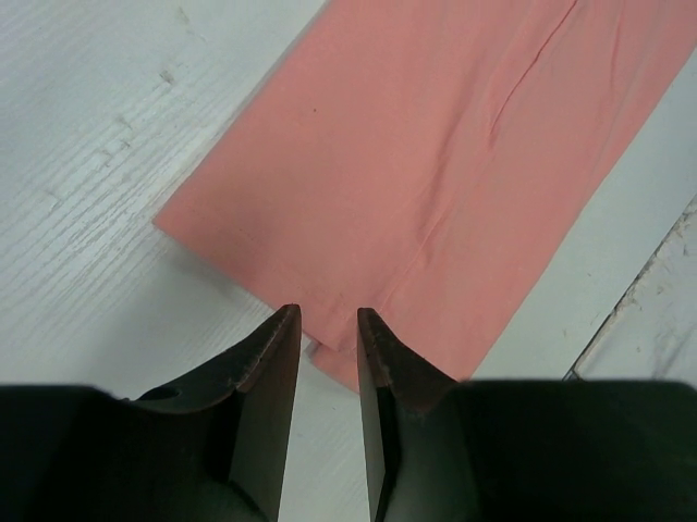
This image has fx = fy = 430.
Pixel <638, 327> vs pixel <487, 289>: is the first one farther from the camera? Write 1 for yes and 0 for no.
1
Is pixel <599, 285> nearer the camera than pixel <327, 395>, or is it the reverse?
pixel <327, 395>
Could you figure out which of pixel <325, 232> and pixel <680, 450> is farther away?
pixel <325, 232>
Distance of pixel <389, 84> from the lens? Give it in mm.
239 mm
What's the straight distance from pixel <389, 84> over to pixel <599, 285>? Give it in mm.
221 mm
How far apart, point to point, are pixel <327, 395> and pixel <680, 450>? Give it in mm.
229 mm
